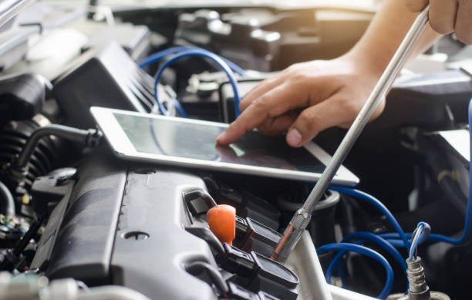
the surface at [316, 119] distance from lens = 57.1 centimeters.
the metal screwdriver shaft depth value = 48.7 centimeters.
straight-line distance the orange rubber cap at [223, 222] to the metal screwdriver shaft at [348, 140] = 10.8 centimeters.
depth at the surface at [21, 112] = 57.2 centimeters.
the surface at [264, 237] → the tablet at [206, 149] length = 10.6 centimeters.
